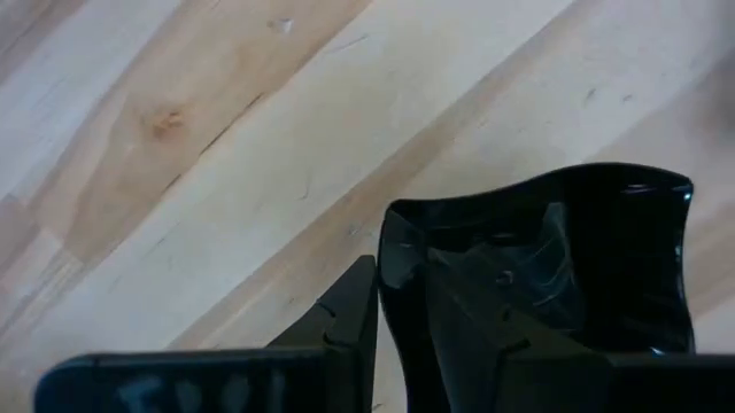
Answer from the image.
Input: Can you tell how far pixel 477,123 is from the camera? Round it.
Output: 13 cm.
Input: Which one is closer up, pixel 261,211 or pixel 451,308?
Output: Pixel 451,308.
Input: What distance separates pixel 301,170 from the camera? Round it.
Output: 14 cm.
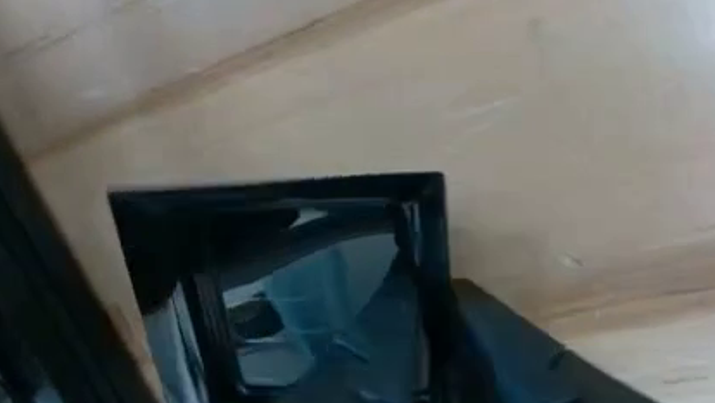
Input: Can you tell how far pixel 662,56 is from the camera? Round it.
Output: 8 cm.
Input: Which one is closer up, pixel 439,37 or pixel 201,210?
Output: Pixel 439,37.
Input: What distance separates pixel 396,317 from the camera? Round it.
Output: 8 cm.
